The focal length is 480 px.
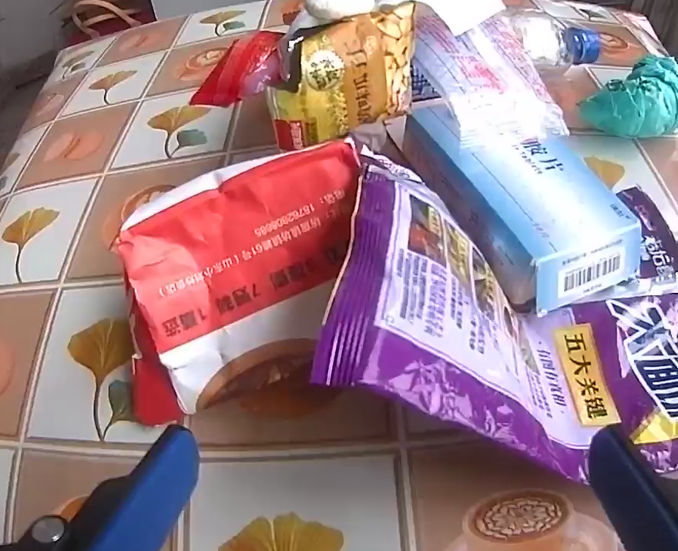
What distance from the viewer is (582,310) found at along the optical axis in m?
0.200

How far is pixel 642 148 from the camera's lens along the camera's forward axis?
27.3 cm

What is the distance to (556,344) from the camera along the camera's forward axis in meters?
0.194

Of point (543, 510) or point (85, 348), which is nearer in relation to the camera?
point (543, 510)

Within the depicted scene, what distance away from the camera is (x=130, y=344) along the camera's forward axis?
0.221 metres

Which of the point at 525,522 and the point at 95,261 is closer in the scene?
the point at 525,522

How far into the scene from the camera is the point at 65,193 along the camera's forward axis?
0.297 metres

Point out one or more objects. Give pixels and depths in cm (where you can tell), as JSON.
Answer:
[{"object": "yellow snack bag", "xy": [350, 85], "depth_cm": 20.6}, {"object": "red bag", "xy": [234, 262], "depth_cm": 18.6}, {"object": "crumpled green bag", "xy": [639, 96], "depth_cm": 23.6}, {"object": "purple wrapper", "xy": [465, 354], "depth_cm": 13.5}, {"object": "light blue box", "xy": [527, 200], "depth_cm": 20.6}, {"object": "clear plastic bottle", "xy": [550, 42]}]

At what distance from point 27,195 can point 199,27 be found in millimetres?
259

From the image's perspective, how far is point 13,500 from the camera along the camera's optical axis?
0.174 meters

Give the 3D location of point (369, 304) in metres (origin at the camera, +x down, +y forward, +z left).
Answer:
(0.008, 0.129, -0.008)

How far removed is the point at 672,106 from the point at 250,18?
40.0cm

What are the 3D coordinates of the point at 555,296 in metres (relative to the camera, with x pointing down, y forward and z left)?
(0.009, 0.193, -0.095)

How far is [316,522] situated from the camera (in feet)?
0.544

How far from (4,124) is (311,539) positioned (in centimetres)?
186.3

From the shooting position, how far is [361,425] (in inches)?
7.40

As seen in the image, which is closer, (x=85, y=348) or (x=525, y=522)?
(x=525, y=522)

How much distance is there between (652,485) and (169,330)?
0.554 feet
